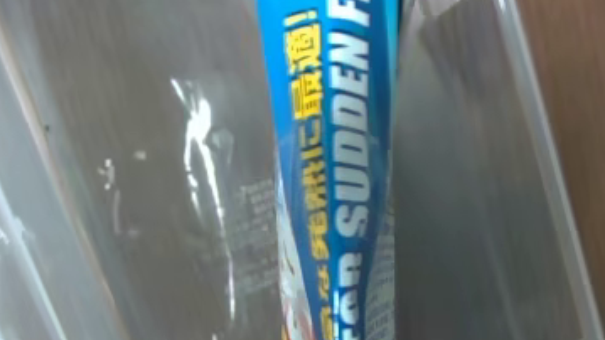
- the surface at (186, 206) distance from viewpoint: 20.9 cm
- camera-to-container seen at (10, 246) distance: 19.4 cm
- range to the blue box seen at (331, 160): 7.9 cm
